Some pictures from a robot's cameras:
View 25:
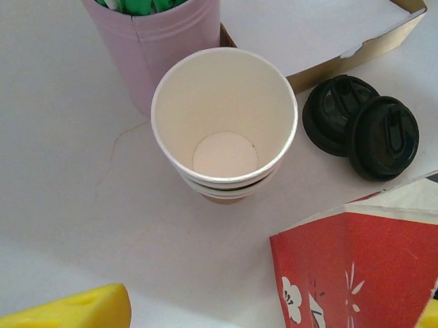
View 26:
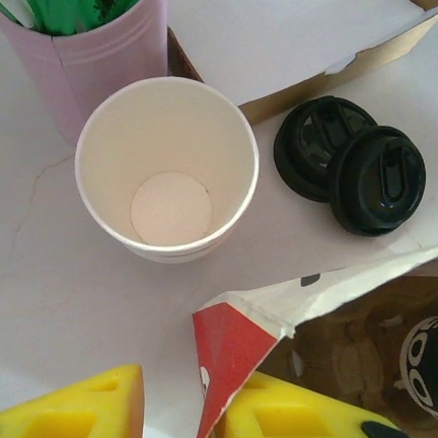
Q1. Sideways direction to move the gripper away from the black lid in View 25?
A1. left

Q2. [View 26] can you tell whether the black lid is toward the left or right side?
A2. right

